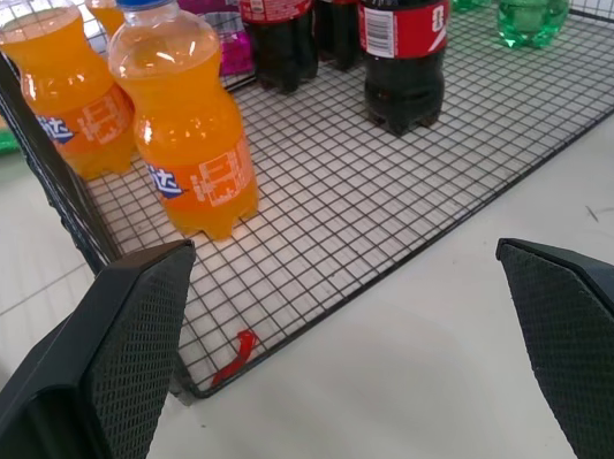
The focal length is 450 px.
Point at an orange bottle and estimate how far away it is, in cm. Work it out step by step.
Pixel: (165, 51)
Edge pixels: (136, 112), (220, 84)
Apparent size = √((220 − 136)² + (112 − 84)²) = 89 px
True size ≈ 4.8 cm
Depth = focal length × true size ÷ apparent size = 450 × 4.8 ÷ 89 = 24.3 cm
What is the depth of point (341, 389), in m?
0.214
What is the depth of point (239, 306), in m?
0.257
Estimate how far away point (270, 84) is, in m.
0.416
